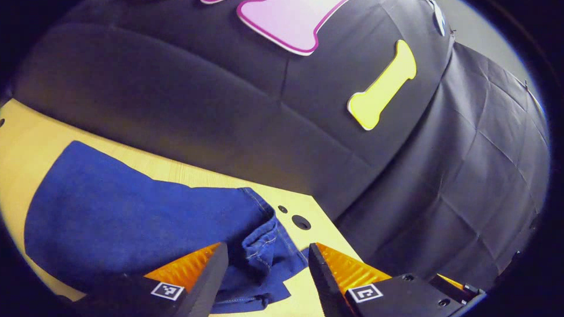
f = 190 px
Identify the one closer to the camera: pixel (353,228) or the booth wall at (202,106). The booth wall at (202,106).
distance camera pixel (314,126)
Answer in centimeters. Around 33.5 centimeters.
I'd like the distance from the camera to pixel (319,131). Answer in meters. Around 0.350 meters.
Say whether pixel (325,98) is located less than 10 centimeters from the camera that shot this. No.
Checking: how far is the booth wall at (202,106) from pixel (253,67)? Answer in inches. Around 3.8 inches.
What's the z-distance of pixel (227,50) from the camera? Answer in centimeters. Around 19.3 centimeters.
